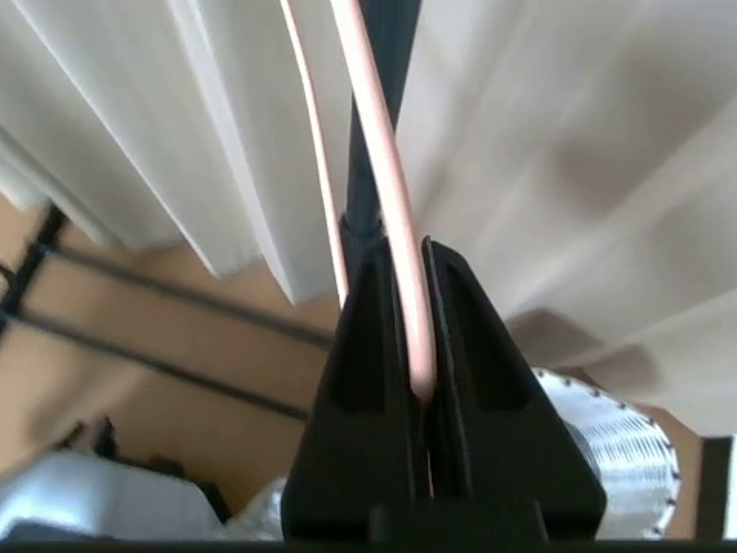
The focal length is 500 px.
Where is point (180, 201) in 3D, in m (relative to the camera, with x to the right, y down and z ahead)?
(-0.293, -0.116, 0.785)

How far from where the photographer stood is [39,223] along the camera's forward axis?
1.091 m

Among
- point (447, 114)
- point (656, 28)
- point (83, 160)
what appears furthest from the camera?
point (83, 160)

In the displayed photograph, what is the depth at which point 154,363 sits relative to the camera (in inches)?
40.95

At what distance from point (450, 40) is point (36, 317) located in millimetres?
1022

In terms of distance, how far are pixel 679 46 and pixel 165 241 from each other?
0.959 metres

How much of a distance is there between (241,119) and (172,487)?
1.814 feet

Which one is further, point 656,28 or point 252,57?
point 252,57

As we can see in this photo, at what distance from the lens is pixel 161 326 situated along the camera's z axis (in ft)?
3.478

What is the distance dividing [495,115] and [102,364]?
36.53 inches

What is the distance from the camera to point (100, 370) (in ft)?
3.371

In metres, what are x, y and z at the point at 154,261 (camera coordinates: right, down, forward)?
(-0.462, -0.031, 1.087)

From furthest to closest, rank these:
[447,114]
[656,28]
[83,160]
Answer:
[83,160] → [447,114] → [656,28]

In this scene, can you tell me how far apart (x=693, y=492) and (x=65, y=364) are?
1319 mm

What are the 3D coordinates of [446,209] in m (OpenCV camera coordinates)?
(0.105, -0.090, 0.682)

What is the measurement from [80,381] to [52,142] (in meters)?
0.544

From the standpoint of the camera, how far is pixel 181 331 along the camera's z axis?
1.061 m

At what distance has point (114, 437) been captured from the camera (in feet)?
3.258

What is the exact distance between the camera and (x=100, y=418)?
981mm

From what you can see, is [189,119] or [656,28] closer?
[656,28]

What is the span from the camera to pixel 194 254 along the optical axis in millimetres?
1098

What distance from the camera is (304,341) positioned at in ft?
3.535

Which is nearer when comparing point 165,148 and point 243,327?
point 165,148
